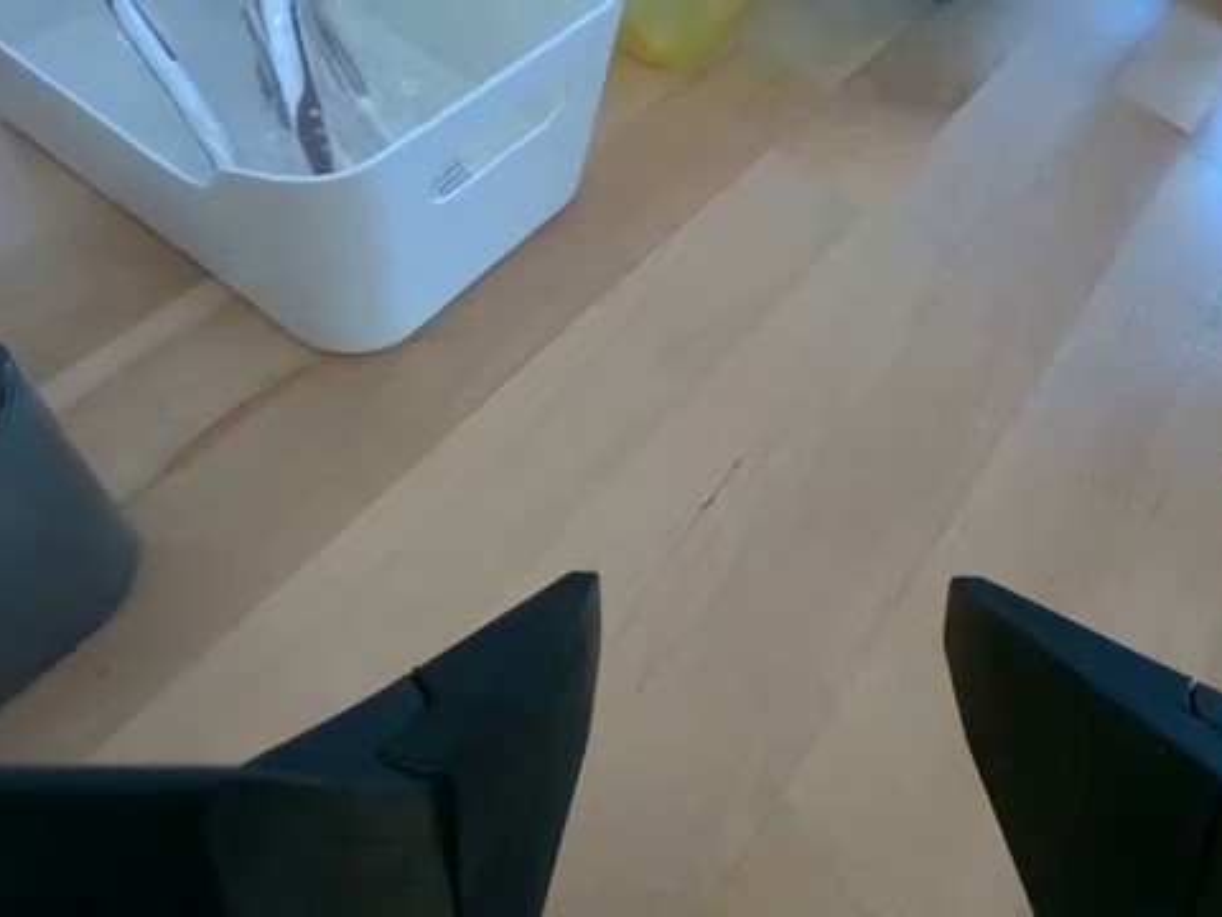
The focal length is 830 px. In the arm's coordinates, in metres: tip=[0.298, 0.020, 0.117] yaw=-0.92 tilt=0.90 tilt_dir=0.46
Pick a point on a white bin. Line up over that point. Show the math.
White bin: at (357, 245)
Going straight down, the gripper lands at: (623, 776)
Offset right in the picture ≈ -0.084 m
Offset up in the picture ≈ 0.116 m
Picture right, in the arm's axes = (cos(yaw), sin(yaw)) = (cos(-0.92), sin(-0.92)) = (0.606, -0.796)
Picture up, in the arm's axes = (-sin(yaw), cos(yaw)) = (0.796, 0.606)
Move = offset right · picture right + offset up · picture up = -0.084 · (0.606, -0.796) + 0.116 · (0.796, 0.606) = (0.041, 0.137) m
Goal = tip + move = (0.298, 0.020) + (0.041, 0.137) = (0.339, 0.157) m
Length of the move = √(0.041² + 0.137²) = 0.143 m
Lined up before moving (within 0.02 m)? 0.143 ≥ 0.02, so no
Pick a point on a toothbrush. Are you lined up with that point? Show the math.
Toothbrush: at (174, 75)
Going straight down, the gripper lands at: (623, 776)
Offset right in the picture ≈ -0.151 m
Offset up in the picture ≈ 0.184 m
Picture right, in the arm's axes = (cos(yaw), sin(yaw)) = (cos(-0.92), sin(-0.92)) = (0.606, -0.796)
Picture up, in the arm's axes = (-sin(yaw), cos(yaw)) = (0.796, 0.606)
Move = offset right · picture right + offset up · picture up = -0.151 · (0.606, -0.796) + 0.184 · (0.796, 0.606) = (0.055, 0.232) m
Goal = tip + move = (0.298, 0.020) + (0.055, 0.232) = (0.353, 0.252) m
Length of the move = √(0.055² + 0.232²) = 0.238 m
Lined up (within 0.02 m)? 0.238 ≥ 0.02, so no
